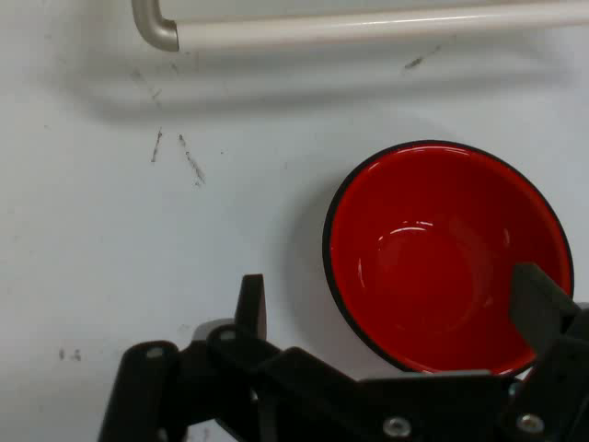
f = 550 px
Find a bowl. Give the pixel, then the depth in m. (Use missing if it's out of view.) -> (445, 254), 0.369 m
distance camera pixel (92, 368)
Give it in m. -> Around 0.332 m
